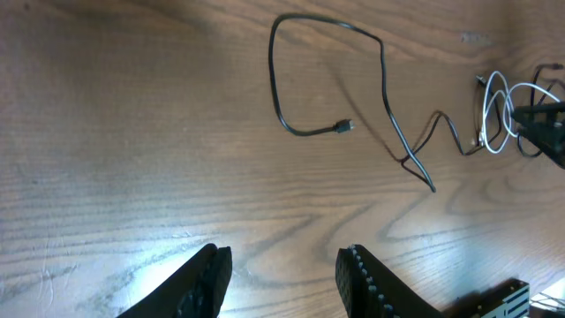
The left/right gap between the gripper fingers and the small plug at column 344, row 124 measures 7 cm right.
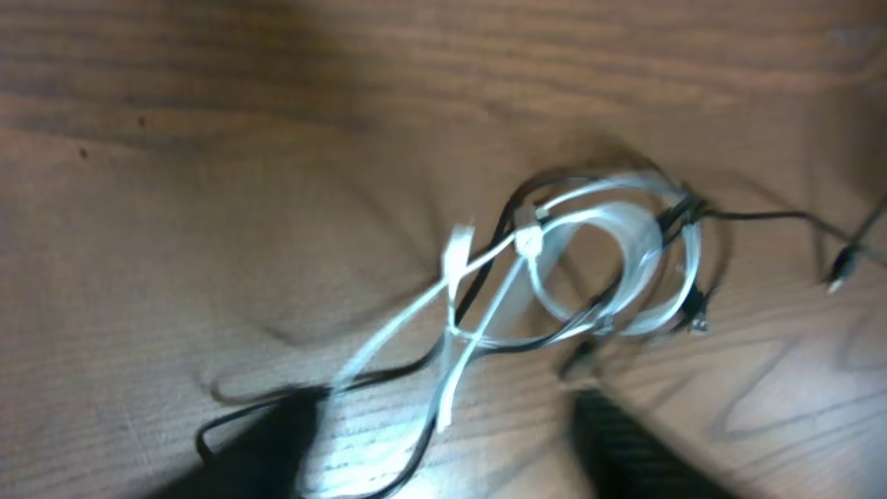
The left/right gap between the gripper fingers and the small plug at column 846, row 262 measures 32 cm right.
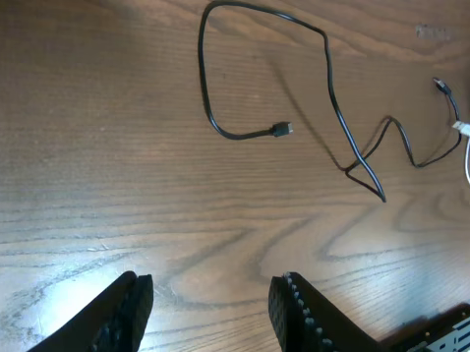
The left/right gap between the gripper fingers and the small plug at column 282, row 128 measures 7 cm right.
